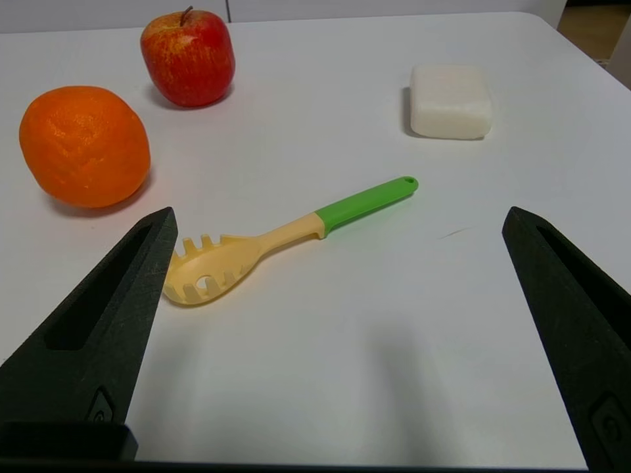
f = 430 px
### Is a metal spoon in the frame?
nope

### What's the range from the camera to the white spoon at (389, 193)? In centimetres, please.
I don't see the white spoon anywhere in the frame.

